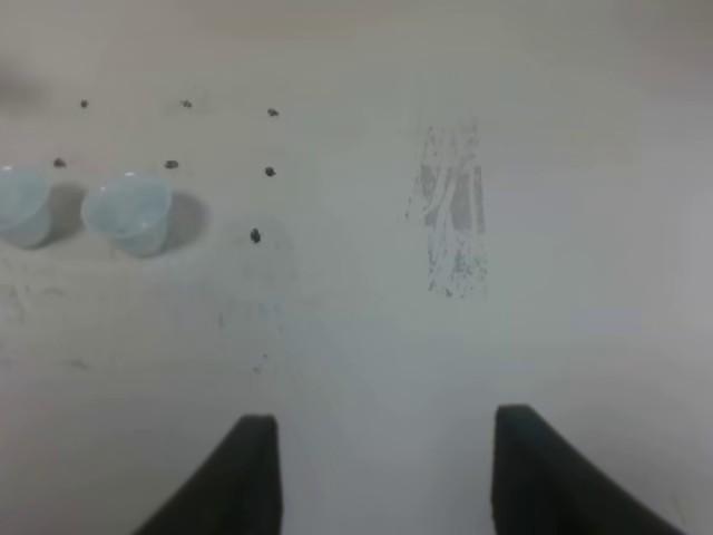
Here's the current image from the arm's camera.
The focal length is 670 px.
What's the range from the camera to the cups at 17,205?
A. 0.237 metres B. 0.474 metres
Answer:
B
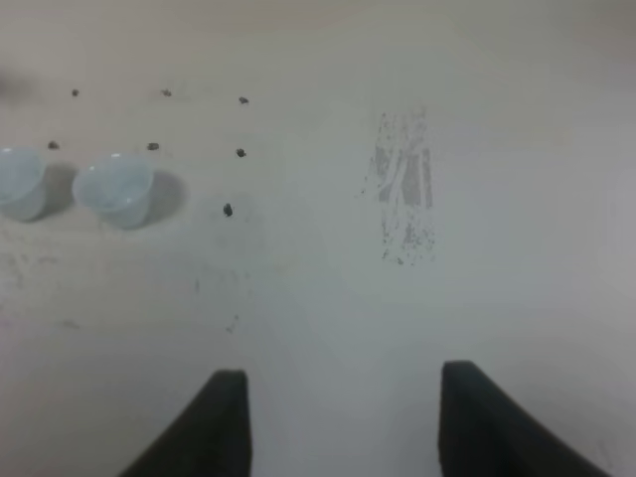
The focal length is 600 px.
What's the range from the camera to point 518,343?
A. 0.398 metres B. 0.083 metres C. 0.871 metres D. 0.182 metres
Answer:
A
